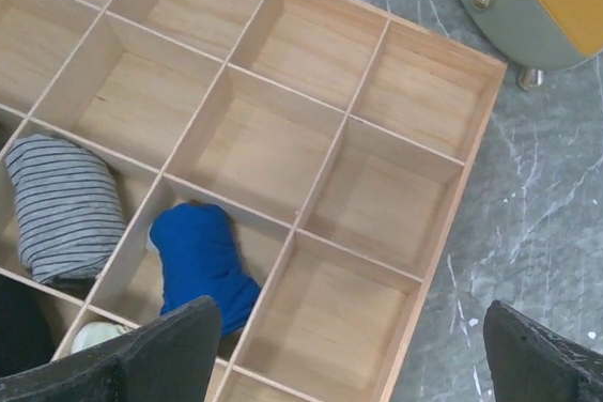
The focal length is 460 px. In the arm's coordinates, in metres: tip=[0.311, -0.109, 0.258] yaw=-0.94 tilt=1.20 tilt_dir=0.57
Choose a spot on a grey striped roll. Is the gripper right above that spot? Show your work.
Grey striped roll: pixel (72, 227)
Where the gripper would land: (315, 362)
Offset right in the image ≈ -0.178 m
Offset up in the image ≈ 0.084 m
Image right, in the arm's axes = (cos(yaw), sin(yaw)) = (cos(-0.94), sin(-0.94)) = (0.590, -0.808)
Image up, in the arm's axes = (-sin(yaw), cos(yaw)) = (0.808, 0.590)
Move = offset right × image right + offset up × image up = -0.178 × (0.590, -0.808) + 0.084 × (0.808, 0.590) = (-0.037, 0.193) m
Target = tip + move = (0.311, -0.109) + (-0.037, 0.193) = (0.274, 0.084) m
Length of the move = √((-0.037)² + 0.193²) = 0.197 m
Lined up (within 0.02 m)? 0.197 ≥ 0.02, so no
